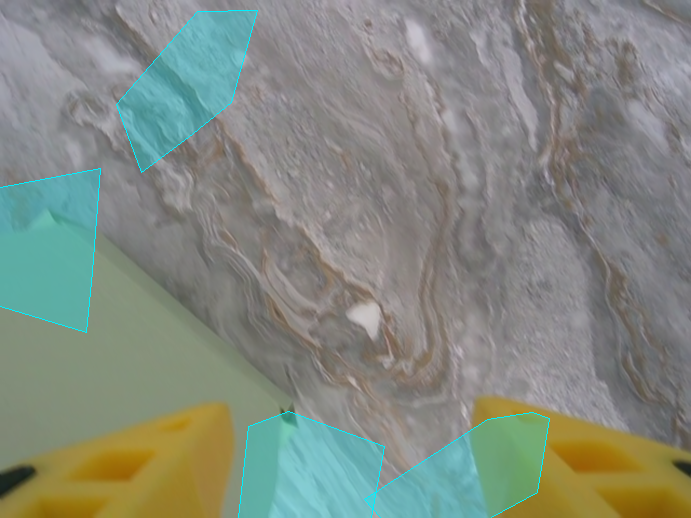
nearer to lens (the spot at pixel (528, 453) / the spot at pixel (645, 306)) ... The spot at pixel (528, 453).
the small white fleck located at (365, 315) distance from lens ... 246 mm.
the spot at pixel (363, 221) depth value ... 254 mm.
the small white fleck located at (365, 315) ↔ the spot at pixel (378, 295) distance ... 14 mm.
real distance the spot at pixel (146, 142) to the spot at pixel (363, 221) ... 140 mm.
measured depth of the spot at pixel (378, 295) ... 248 mm.
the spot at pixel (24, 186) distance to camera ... 248 mm.
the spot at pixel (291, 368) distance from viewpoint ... 241 mm.
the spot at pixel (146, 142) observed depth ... 255 mm.
